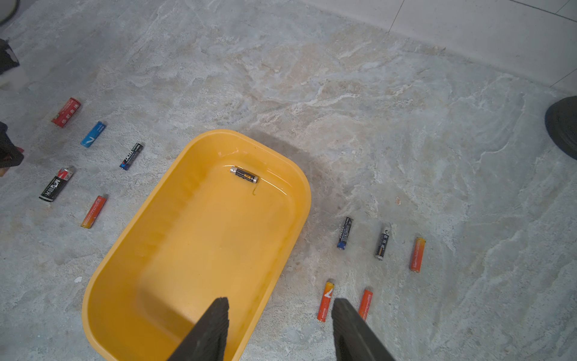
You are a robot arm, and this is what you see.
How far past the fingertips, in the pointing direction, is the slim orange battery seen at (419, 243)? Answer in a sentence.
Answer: The gripper's remaining advance to be level with the slim orange battery seen at (419, 243) is 15.4cm.
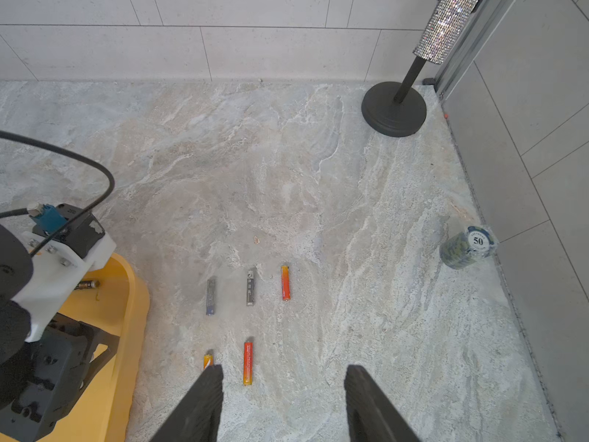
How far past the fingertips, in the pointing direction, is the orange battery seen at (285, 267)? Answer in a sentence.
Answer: The gripper's remaining advance to be level with the orange battery seen at (285, 267) is 21.9cm.
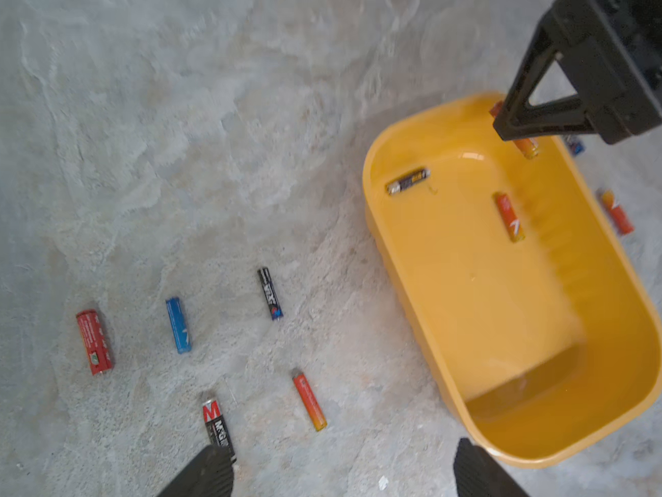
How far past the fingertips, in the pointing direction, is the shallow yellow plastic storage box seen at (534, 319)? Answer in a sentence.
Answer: The gripper's remaining advance to be level with the shallow yellow plastic storage box seen at (534, 319) is 18.1cm.
